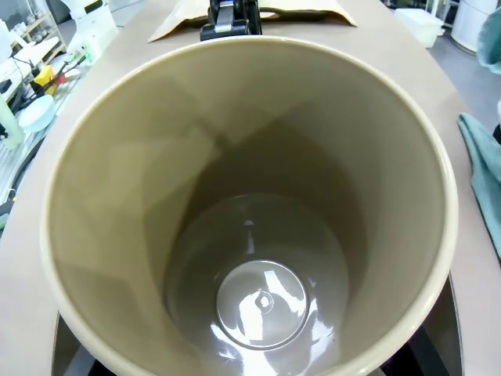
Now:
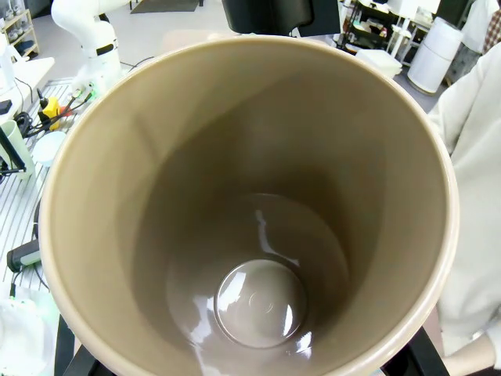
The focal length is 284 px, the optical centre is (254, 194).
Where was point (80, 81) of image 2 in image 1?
[73, 46]
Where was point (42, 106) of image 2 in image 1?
[34, 76]
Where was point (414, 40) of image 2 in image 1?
[452, 0]
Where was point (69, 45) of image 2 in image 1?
hidden
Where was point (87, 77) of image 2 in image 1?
[79, 39]
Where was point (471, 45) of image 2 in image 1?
out of view
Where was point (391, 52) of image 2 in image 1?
[431, 12]
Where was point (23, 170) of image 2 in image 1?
[5, 136]
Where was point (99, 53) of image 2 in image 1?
[87, 11]
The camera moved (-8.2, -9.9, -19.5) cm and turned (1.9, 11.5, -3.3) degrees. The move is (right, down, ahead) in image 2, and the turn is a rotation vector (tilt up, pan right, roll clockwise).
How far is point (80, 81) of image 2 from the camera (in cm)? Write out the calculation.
Same point in image 1: (73, 46)
Lens distortion: too large to triangulate
Estimated depth ≈ 74.6 cm
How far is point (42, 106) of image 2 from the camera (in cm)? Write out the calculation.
Same point in image 1: (34, 76)
Lens distortion: too large to triangulate
Estimated depth ≈ 66.4 cm
